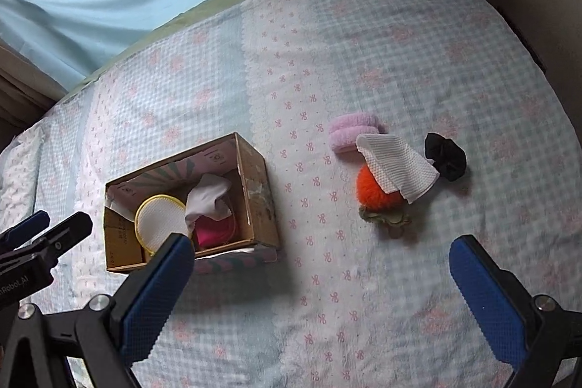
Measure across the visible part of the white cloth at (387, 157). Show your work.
Actual size ≈ 12.1 cm
Edges: (363, 133), (424, 194)
Apparent size = √((424 - 363)² + (194 - 133)²) = 86 px
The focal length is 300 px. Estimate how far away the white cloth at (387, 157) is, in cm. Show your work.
Distance = focal length × actual size / apparent size = 300 × 12.1 / 86 = 42.2 cm
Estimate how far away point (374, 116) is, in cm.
46.4
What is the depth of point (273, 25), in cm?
64.4
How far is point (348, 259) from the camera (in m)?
0.421
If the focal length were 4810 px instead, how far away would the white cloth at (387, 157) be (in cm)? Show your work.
Distance = focal length × actual size / apparent size = 4810 × 12.1 / 86 = 676.8 cm
